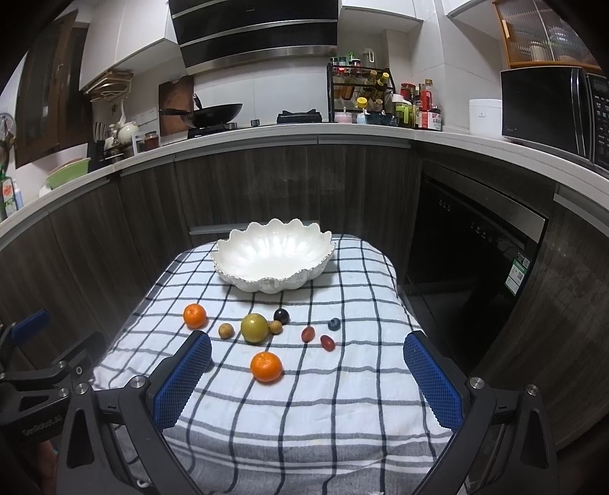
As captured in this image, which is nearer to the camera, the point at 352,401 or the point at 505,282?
the point at 352,401

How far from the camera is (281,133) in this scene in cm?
72.7

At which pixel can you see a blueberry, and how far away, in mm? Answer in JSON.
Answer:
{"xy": [334, 324], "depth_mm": 378}

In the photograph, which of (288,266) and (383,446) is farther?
(288,266)

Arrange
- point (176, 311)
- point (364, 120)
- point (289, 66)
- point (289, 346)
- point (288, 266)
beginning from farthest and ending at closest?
1. point (289, 66)
2. point (364, 120)
3. point (288, 266)
4. point (176, 311)
5. point (289, 346)

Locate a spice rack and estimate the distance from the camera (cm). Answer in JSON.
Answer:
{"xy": [358, 91], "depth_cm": 97.5}

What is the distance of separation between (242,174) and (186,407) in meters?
0.793

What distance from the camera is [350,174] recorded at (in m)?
0.824

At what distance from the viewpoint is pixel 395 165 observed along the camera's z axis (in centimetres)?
79.6

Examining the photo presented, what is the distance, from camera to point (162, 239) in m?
0.972

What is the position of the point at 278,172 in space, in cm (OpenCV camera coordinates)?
(-11.1, -33.4, 82.5)

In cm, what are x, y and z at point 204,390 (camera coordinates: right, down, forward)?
(-14.8, 18.4, 27.8)

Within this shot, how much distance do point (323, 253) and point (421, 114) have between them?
2.441 ft

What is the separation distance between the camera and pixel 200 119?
2.859ft

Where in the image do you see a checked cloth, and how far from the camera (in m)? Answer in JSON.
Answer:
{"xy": [305, 399], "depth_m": 0.271}

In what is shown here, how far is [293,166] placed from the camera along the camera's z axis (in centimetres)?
81.4

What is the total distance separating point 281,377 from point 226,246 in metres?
0.365

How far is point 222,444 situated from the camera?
0.693ft

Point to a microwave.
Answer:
[552, 106]

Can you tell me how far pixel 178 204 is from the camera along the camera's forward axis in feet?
2.897

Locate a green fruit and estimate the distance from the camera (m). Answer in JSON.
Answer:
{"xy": [254, 327], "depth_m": 0.351}

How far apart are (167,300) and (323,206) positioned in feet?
2.147

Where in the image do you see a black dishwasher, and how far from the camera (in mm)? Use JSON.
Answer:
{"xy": [475, 267], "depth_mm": 497}
